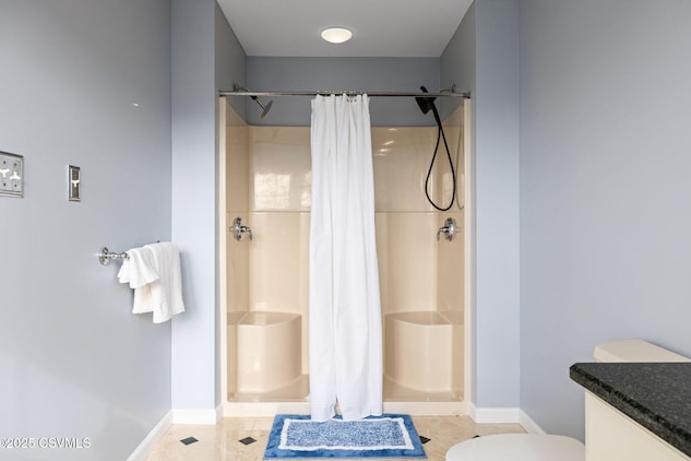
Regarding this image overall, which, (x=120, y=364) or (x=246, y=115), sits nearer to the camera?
(x=120, y=364)

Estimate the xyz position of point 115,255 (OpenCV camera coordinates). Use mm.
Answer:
(-934, 100, 1860)

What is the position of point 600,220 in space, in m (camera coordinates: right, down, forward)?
(1.00, -0.04, 1.81)

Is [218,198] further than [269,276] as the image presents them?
No

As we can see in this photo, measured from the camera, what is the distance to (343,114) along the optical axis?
264cm

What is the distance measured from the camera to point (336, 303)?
103 inches

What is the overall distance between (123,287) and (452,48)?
255 centimetres

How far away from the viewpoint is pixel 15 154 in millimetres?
1315

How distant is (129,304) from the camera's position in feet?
6.71

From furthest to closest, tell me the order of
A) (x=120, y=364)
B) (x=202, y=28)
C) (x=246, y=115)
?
(x=246, y=115), (x=202, y=28), (x=120, y=364)

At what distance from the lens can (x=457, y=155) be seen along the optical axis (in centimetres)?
290

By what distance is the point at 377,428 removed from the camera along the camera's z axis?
251 cm

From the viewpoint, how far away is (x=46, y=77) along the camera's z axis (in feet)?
4.76

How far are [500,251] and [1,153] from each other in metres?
2.28

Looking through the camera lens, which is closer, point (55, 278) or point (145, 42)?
point (55, 278)

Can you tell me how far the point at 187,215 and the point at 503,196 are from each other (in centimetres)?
178

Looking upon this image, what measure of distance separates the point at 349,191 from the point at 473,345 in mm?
1137

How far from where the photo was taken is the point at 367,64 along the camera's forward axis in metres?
3.56

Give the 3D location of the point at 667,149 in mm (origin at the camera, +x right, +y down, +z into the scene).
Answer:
(1002, -253, 1435)

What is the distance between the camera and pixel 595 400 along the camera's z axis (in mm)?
959

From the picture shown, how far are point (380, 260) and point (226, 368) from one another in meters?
1.39

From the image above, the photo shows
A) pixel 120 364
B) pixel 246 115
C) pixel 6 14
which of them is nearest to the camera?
pixel 6 14

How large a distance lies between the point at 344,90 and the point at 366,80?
0.19 m
